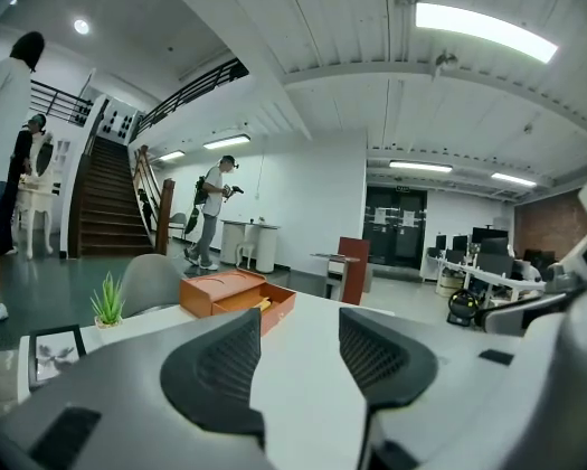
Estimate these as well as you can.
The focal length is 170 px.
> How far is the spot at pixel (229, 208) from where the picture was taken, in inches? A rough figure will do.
Looks like 138 in.
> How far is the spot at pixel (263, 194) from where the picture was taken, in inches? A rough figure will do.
Looks like 126 in.
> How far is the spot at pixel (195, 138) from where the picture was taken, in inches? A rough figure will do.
Looks like 134 in.
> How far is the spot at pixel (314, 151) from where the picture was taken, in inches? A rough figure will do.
Looks like 112 in.
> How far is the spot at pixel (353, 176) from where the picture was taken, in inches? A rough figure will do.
Looks like 102 in.
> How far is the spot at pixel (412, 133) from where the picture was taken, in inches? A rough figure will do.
Looks like 86 in.
